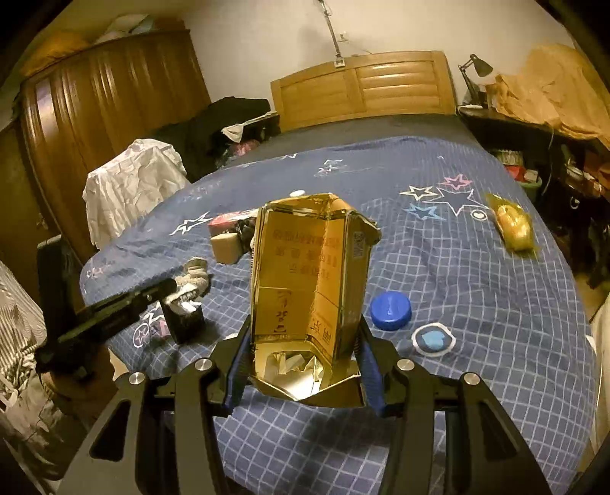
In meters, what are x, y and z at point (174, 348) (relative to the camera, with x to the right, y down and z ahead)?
(-0.153, 0.105, 0.228)

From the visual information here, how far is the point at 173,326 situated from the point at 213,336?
0.159ft

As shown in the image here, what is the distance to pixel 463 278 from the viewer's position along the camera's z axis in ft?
0.671

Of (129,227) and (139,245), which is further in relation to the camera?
(129,227)

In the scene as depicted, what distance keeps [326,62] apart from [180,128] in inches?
53.52

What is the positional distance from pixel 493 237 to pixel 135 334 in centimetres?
52.5

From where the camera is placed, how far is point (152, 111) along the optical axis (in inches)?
57.46

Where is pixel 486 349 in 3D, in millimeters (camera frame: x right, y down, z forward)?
(144, 72, 135)

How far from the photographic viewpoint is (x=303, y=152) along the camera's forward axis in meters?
0.997

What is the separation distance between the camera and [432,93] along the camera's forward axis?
1.161 meters

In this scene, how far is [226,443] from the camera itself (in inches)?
5.51

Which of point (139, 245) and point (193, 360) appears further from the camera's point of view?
point (139, 245)

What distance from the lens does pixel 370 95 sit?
1393 millimetres

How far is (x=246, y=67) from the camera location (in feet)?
5.346

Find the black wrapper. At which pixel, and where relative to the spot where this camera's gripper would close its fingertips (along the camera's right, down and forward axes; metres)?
(185, 318), offset (-0.136, 0.030, 0.105)

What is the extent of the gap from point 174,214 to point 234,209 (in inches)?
12.52

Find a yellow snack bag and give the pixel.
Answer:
(513, 227)

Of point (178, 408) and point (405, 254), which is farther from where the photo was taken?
point (405, 254)

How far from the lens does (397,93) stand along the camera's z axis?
4.238ft

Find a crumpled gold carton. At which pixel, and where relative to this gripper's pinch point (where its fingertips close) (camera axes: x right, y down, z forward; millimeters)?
(305, 282), offset (-1, -26, -26)
